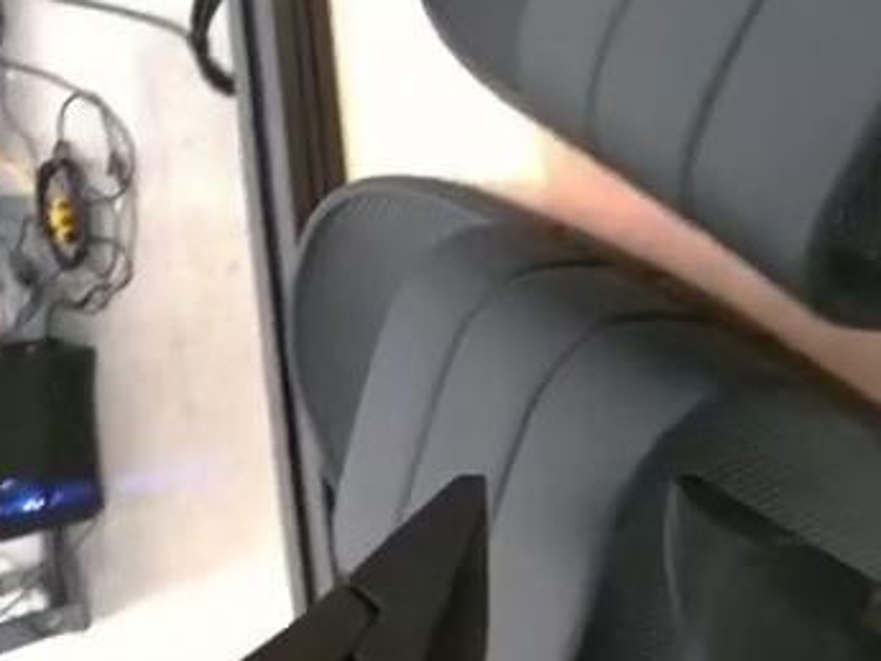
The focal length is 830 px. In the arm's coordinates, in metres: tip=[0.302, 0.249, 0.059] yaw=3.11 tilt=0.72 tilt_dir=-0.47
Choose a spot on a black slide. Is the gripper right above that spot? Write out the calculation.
Black slide: at (519, 378)
Spot straight below the gripper: (575, 504)
Gap right in the image ≈ -0.011 m
Gap up in the image ≈ 0.016 m
Image right, in the arm's axes = (cos(yaw), sin(yaw)) = (cos(3.11), sin(3.11)) = (-1.000, 0.032)
Image up, in the arm's axes = (-sin(yaw), cos(yaw)) = (-0.032, -1.000)
Move = gap right × image right + gap up × image up = -0.011 × (-1.000, 0.032) + 0.016 × (-0.032, -1.000) = (0.010, -0.016) m
Goal = tip + move = (0.302, 0.249) + (0.010, -0.016) = (0.312, 0.233) m
Distance to move = √(0.010² + (-0.016)²) = 0.019 m
Lined up (within 0.02 m)? 0.019 < 0.02, so yes
